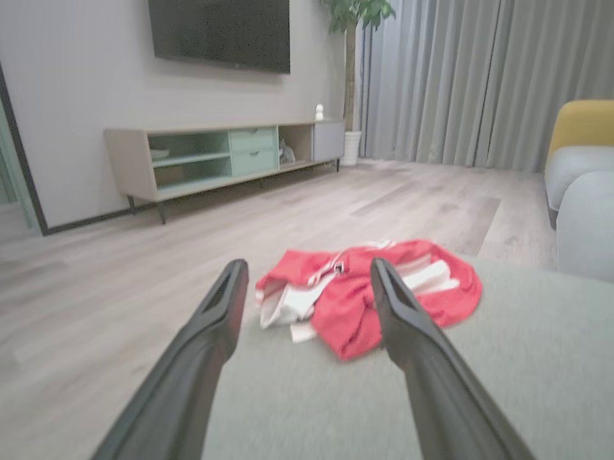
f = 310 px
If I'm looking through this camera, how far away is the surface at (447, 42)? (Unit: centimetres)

322.5 centimetres

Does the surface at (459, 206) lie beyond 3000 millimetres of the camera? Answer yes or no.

No

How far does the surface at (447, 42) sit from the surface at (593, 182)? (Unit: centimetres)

278.1 centimetres

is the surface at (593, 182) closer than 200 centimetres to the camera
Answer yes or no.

Yes

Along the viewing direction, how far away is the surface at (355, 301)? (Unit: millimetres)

300 millimetres

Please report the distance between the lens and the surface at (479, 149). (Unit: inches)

130.8 inches

